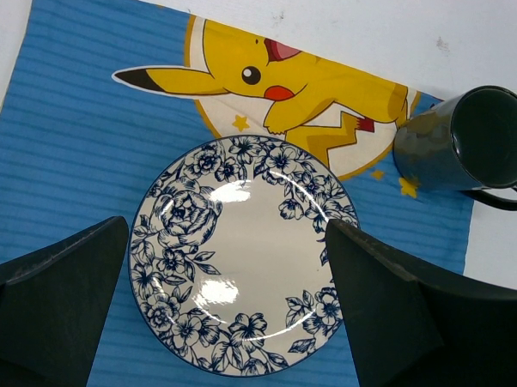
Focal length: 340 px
Prompt: Should you shift left or right to be lined up with the blue cartoon placemat at [53, 130]?
Response: left

Prompt: How far should the end effector advance along its axis to be level with the blue cartoon placemat at [53, 130]? Measure in meters.
Response: 0.142 m

Prompt: What is the forward (approach-axis) distance from the jaw tips to the blue floral plate at [242, 254]? Measure in meters.
Response: 0.069 m

Prompt: how much left or right till im lined up with the blue floral plate at [242, 254]
Measure in meters.
Response: 0.009 m to the right

